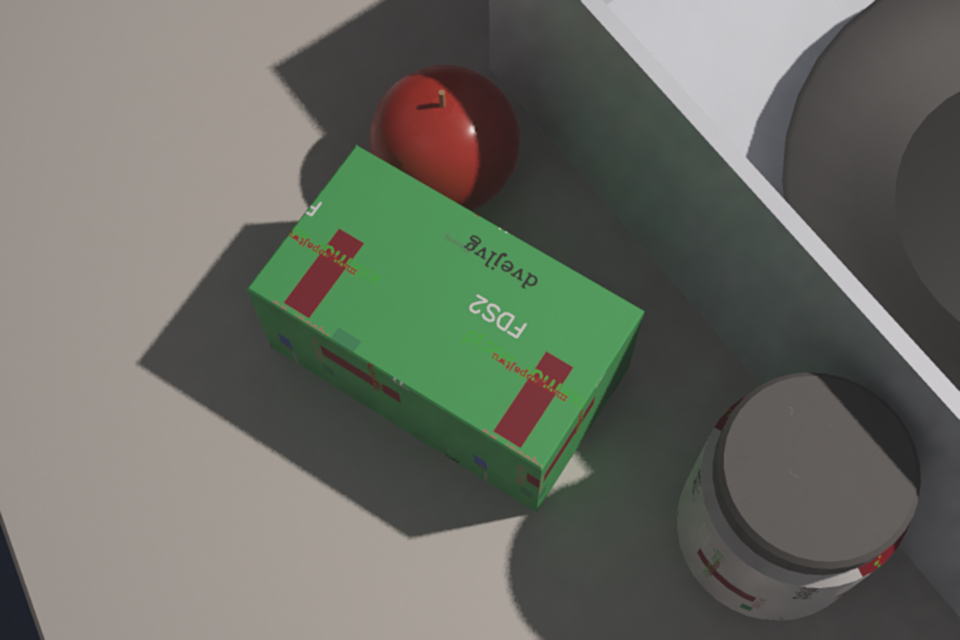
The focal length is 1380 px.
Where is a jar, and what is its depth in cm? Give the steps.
Position in the image: (798, 496)
Opposite edges: (729, 408), (860, 580)
Span in the image = sqrt((860 - 729)^2 + (580 - 408)^2) = 216 px
Real span: about 7.4 cm
Depth = focal length * real span / span in the image = 1380 * 7.4 / 216 = 47.3 cm
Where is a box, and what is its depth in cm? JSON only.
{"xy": [446, 325], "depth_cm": 51.9}
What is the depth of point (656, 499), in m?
0.561
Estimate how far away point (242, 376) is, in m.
0.582
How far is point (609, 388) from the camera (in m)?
0.556
